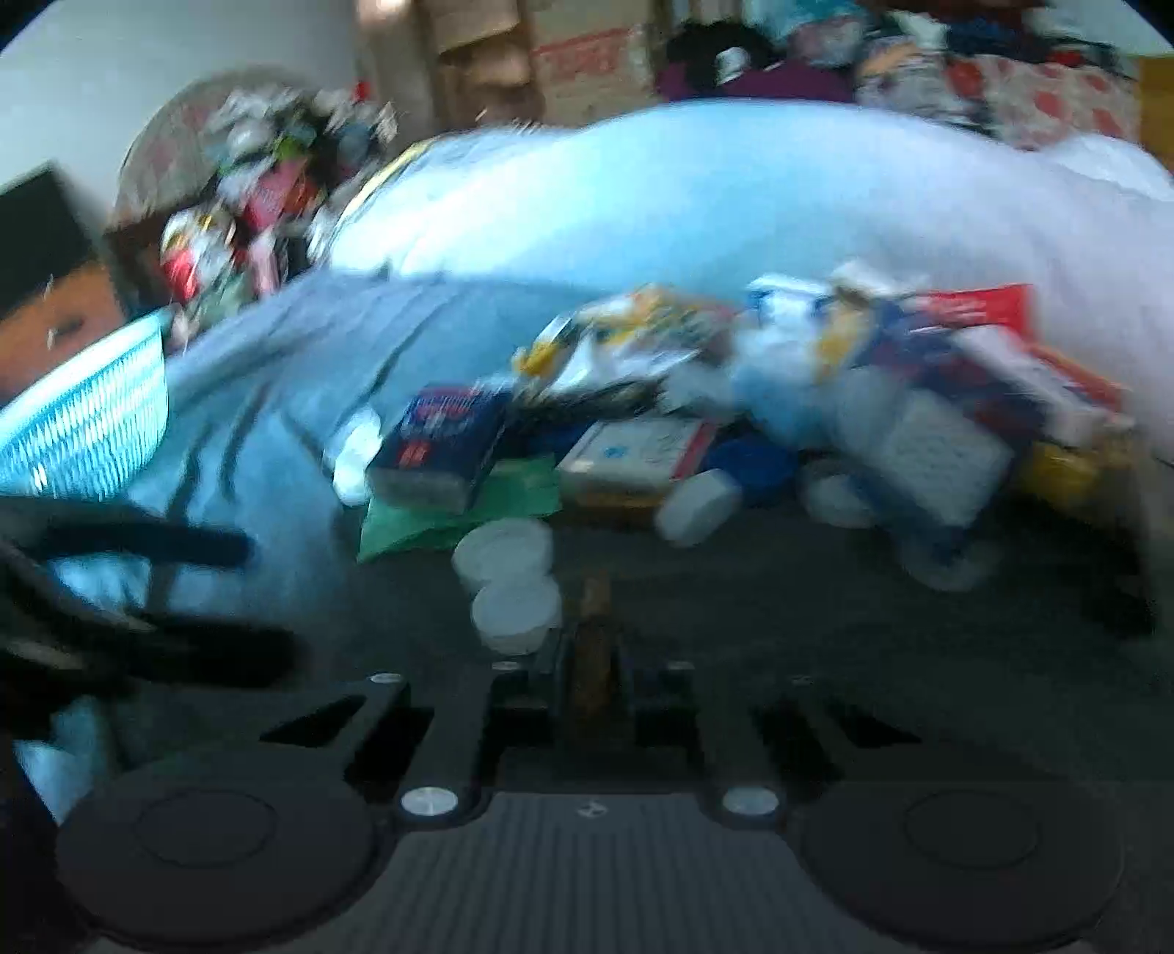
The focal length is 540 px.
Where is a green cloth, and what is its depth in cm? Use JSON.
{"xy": [519, 488], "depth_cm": 25.6}
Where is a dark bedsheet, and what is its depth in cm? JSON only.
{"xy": [1004, 664], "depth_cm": 15.3}
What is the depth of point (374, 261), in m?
0.840
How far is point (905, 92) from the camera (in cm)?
103.2
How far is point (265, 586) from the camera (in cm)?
23.9
